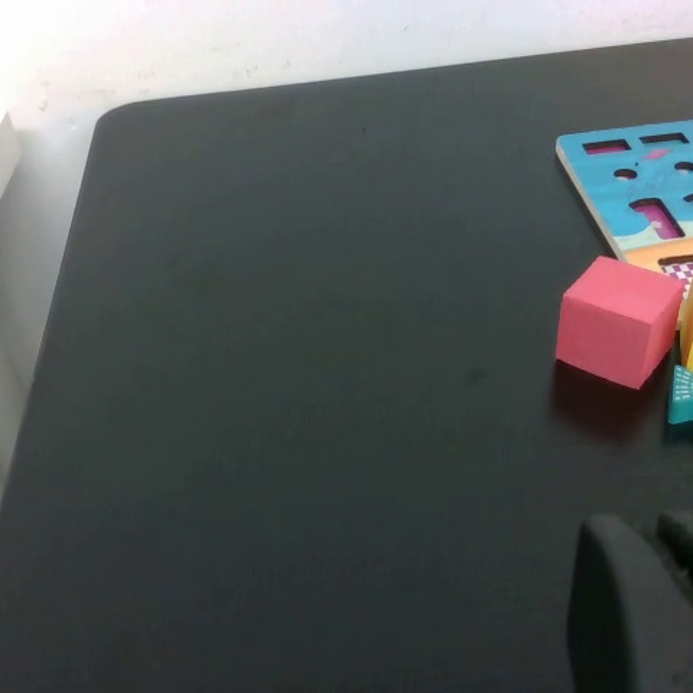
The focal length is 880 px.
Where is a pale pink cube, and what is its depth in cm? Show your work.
Location: (620, 311)
Edges: (562, 305), (673, 338)
Size in pixels = sqrt((673 - 562)**2 + (338 - 305)**2) = 116 px
Real size ~ 4.7 cm
Depth = focal length * real size / size in pixels = 880 * 4.7 / 116 = 35.7 cm
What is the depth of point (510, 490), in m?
0.32
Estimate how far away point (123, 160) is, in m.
0.56
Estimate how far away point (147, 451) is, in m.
0.35
